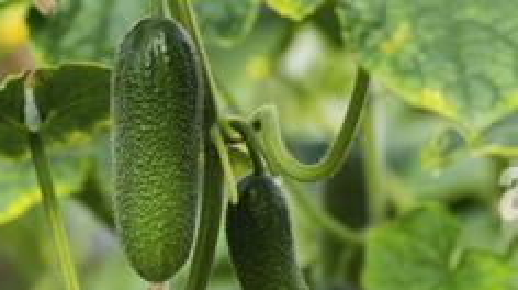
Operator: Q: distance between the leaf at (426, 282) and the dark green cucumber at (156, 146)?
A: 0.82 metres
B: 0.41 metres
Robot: B
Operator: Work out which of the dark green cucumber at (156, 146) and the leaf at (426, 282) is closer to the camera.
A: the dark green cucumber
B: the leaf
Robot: A
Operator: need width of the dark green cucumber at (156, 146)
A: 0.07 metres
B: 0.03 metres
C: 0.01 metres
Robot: B
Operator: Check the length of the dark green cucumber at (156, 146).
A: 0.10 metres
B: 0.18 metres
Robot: A
